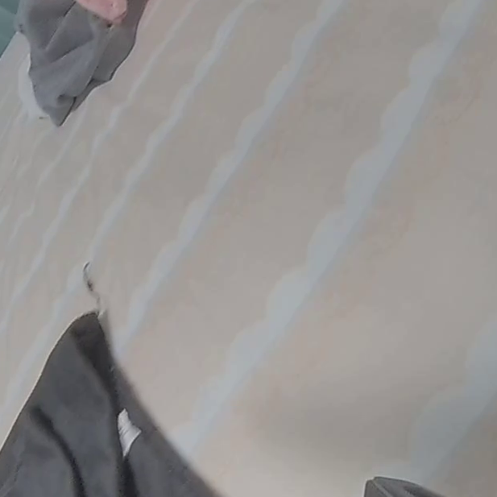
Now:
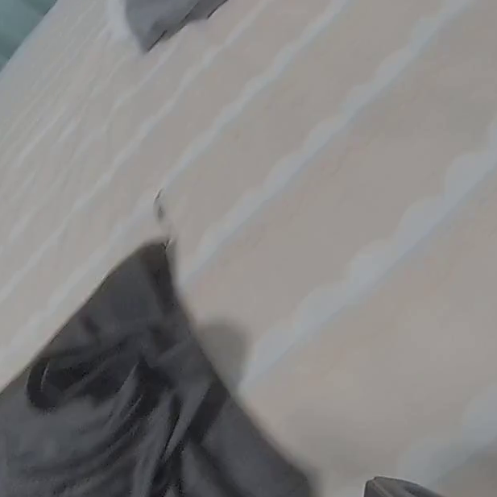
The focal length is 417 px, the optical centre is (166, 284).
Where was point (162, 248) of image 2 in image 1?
[95, 320]
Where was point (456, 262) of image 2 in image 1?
[374, 270]
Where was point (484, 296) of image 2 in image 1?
[411, 299]
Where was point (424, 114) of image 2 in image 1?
[315, 125]
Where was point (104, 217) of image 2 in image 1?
[41, 297]
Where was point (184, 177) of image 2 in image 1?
[105, 243]
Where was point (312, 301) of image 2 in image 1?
[239, 345]
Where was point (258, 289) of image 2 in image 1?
[186, 343]
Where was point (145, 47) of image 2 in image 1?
[58, 120]
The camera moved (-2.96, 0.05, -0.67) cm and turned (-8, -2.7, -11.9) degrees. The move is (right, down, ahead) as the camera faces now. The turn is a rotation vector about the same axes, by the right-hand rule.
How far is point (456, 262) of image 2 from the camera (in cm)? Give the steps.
In image 1: (374, 270)
Lens distortion: too large to triangulate
Depth by eye ≈ 14.0 cm
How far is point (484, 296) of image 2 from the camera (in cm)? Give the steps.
In image 1: (411, 299)
Lens distortion: too large to triangulate
Depth by eye ≈ 12.8 cm
